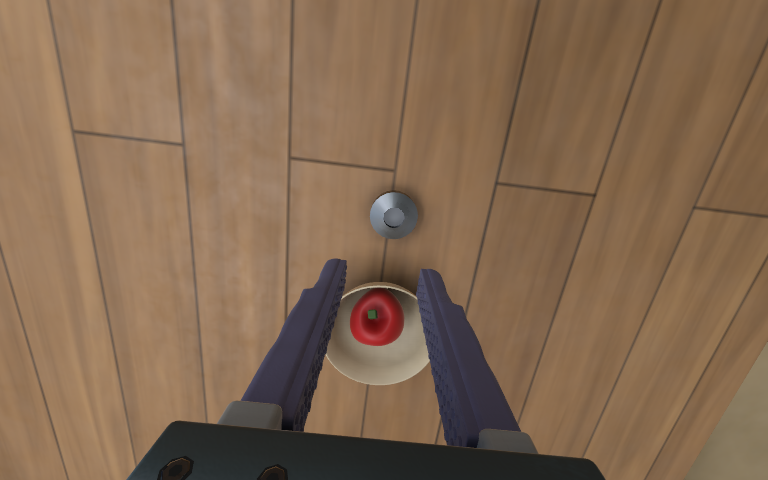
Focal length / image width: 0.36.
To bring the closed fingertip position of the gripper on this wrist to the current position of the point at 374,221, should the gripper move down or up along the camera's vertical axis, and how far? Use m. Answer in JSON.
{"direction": "up", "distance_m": 0.044}

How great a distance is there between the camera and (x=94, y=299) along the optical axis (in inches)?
16.72

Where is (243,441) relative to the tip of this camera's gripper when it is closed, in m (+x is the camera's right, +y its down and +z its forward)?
(-0.024, 0.014, -0.115)

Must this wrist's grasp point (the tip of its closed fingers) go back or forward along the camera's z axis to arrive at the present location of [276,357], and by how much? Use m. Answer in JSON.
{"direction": "back", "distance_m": 0.081}

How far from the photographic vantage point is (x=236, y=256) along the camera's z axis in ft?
1.324

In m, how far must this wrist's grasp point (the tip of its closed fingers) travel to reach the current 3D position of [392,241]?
0.230

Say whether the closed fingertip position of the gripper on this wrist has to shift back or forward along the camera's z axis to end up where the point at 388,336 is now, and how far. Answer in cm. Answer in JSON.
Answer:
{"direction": "forward", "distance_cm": 18.0}

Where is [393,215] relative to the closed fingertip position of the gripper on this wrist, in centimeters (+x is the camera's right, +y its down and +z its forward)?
(1.3, -5.2, 20.0)

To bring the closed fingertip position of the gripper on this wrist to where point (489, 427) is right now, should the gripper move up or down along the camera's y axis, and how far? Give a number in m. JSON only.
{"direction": "down", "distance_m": 0.025}

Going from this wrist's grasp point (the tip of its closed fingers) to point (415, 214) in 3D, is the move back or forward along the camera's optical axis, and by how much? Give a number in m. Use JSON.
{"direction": "forward", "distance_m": 0.198}

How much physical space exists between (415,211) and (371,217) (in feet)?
0.181

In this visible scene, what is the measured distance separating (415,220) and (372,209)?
0.055 metres

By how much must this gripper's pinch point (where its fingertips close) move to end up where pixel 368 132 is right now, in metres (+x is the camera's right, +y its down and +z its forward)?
(-0.018, -0.151, 0.188)

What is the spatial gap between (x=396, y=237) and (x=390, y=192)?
5.7 centimetres

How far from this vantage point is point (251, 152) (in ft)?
1.188

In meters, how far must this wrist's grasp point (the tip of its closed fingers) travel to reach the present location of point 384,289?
0.208

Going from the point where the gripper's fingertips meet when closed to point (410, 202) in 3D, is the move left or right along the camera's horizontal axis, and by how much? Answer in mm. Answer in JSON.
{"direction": "right", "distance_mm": 33}

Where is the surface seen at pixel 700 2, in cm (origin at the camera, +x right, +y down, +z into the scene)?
(33.7, -25.3, 31.4)

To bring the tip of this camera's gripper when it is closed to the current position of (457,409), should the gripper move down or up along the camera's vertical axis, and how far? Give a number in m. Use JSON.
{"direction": "down", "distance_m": 0.024}

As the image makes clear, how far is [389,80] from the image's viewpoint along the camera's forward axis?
1.107ft
